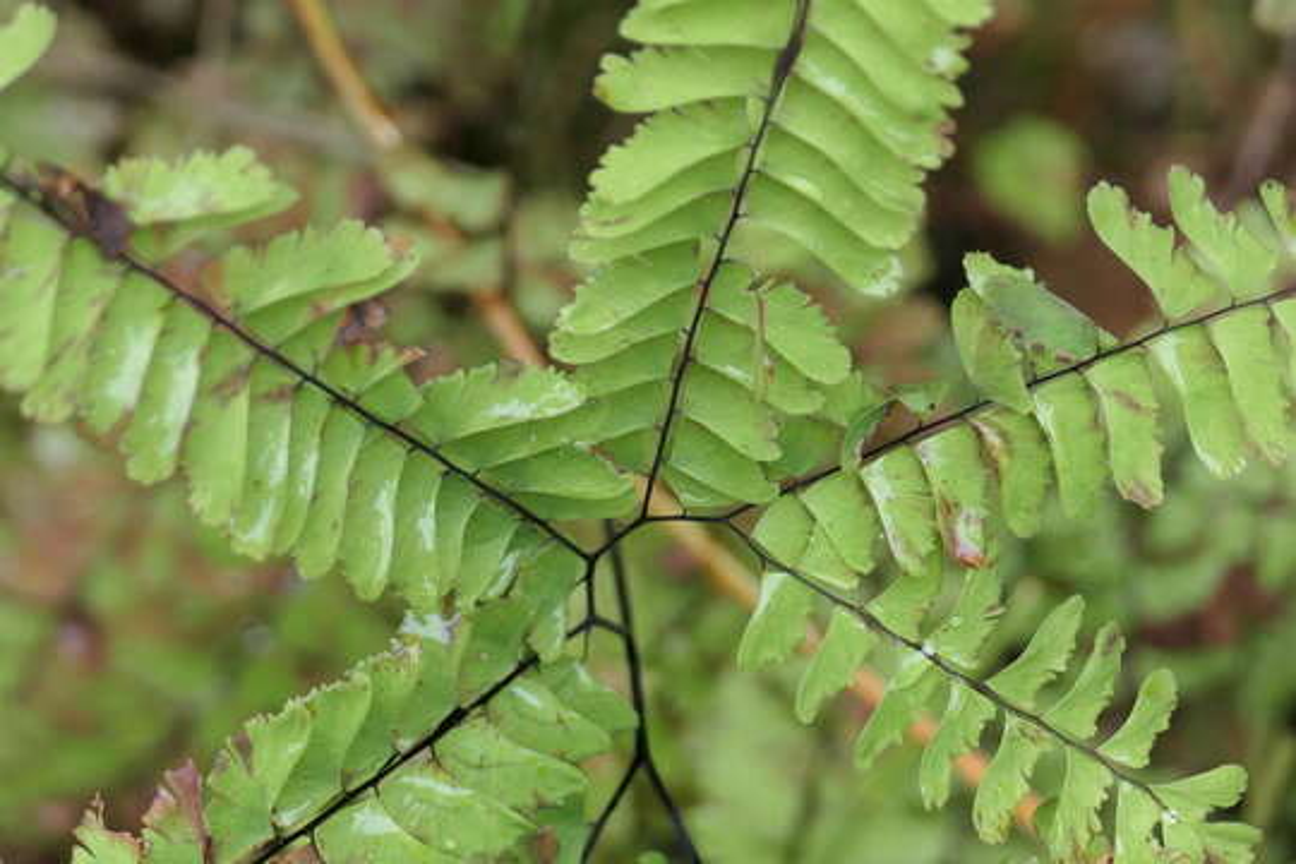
Find the depth of the green leaflet at [193, 198].
=> 0.213 m
Edge to edge, how wide is the green leaflet at [193, 198]?
=> 0.008 m
How much length does the green leaflet at [193, 198] have?
=> 0.017 m
